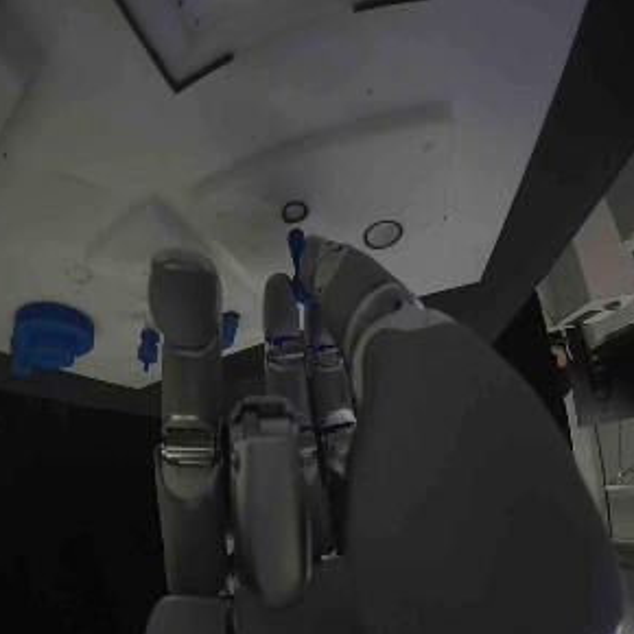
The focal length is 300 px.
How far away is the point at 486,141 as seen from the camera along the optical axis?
0.373ft

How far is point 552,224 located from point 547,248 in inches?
1.44

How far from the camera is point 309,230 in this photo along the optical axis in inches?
5.86

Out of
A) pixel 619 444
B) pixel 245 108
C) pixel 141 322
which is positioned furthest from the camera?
pixel 619 444

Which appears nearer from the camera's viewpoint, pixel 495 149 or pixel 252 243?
pixel 495 149

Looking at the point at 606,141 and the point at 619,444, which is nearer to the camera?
the point at 606,141

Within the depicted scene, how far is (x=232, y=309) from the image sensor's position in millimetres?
205

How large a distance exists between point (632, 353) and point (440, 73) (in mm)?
1599

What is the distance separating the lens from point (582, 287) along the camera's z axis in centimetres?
93.4

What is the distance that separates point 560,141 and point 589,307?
1.37 m

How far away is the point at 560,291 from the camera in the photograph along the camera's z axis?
104.2 centimetres

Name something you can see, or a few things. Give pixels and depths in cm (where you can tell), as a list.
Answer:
- board (304,75): 9.0 cm
- gear (47,335)

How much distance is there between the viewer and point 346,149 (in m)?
0.11

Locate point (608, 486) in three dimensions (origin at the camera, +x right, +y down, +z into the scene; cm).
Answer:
(293.9, 130.3, 176.7)

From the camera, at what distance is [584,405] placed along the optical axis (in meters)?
1.05

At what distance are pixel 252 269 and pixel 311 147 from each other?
0.249 ft

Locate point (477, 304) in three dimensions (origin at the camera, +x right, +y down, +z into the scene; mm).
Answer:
(172, -15, 288)

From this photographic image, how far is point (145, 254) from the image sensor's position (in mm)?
145
